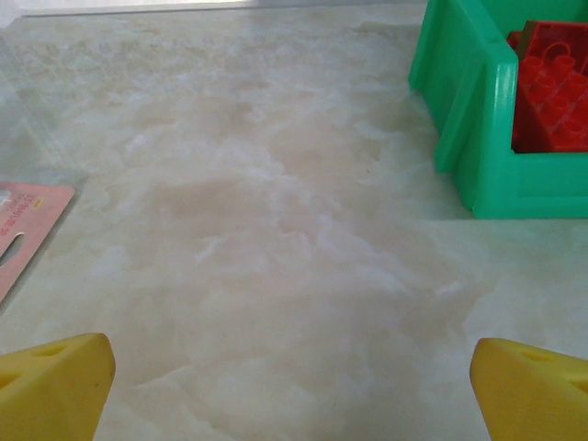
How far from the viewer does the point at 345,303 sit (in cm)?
16.5

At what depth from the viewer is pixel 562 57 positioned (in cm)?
20.0

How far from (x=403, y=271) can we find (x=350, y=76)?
0.598 feet

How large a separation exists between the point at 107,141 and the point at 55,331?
0.134 metres

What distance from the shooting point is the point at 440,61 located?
22.4 cm

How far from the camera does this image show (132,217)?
0.200m

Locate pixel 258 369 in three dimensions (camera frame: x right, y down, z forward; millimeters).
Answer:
(-12, 60, 147)

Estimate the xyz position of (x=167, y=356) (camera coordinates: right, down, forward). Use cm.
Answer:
(-5.1, 5.6, 15.1)

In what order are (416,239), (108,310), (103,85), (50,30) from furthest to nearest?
(50,30) → (103,85) → (416,239) → (108,310)

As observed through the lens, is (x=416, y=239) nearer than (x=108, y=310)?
No

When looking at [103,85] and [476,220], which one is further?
[103,85]

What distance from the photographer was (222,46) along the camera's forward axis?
1.074ft

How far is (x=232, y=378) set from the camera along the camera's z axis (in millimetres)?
145

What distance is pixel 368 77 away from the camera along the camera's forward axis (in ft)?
0.946

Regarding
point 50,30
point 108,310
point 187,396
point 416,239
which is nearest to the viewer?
point 187,396

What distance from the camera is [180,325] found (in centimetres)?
16.0

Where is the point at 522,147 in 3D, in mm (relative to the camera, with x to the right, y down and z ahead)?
(119, -39, 182)

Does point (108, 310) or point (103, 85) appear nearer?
point (108, 310)

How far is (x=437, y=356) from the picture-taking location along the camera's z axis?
0.149 metres

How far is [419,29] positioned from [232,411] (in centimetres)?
35.8

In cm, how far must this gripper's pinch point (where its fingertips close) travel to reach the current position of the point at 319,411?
5.8

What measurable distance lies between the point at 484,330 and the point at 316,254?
82 millimetres

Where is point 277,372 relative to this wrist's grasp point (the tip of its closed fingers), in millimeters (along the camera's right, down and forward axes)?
(-5, 26, 53)

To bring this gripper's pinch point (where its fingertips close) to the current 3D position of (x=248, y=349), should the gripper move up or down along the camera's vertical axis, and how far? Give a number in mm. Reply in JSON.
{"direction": "down", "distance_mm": 19}

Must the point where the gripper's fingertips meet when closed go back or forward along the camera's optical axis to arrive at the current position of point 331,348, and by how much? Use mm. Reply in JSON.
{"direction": "forward", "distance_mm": 59}

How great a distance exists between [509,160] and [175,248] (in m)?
0.161
